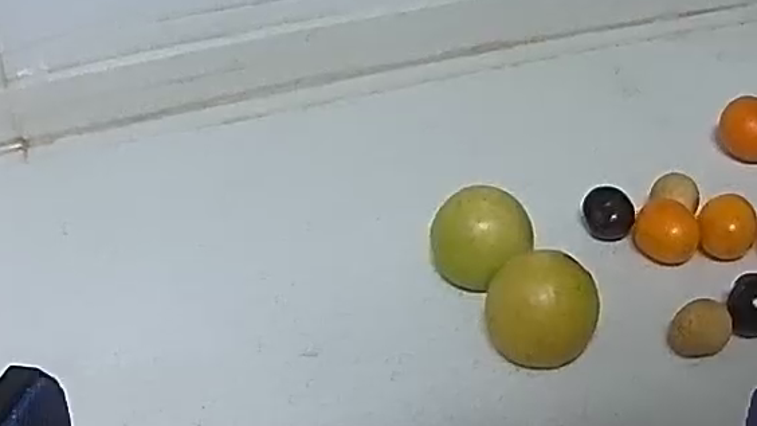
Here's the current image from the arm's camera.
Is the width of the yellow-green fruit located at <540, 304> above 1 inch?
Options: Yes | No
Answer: Yes
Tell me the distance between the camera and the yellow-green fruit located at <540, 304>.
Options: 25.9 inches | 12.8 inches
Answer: 12.8 inches
